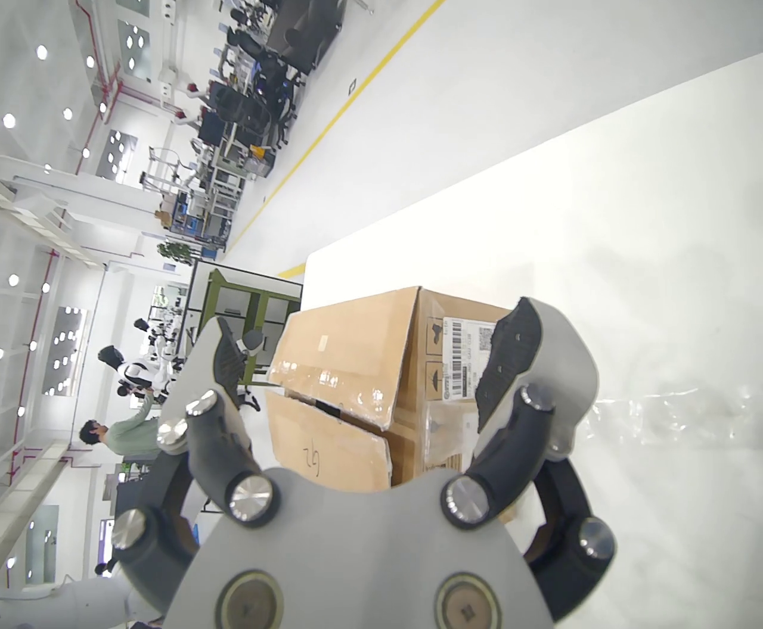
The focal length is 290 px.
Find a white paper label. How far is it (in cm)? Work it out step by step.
Location: (465, 337)
Opposite edges: (459, 399), (469, 320)
Apparent size = sqrt((469 - 459)^2 + (399 - 320)^2) = 80 px
Physical size ≈ 7.5 cm
Depth = focal length * physical size / apparent size = 290 * 7.5 / 80 = 27.2 cm
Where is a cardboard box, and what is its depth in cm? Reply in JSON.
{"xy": [359, 367], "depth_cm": 27.3}
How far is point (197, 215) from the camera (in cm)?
509.3
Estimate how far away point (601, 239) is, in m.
0.269
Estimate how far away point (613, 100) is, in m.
0.806
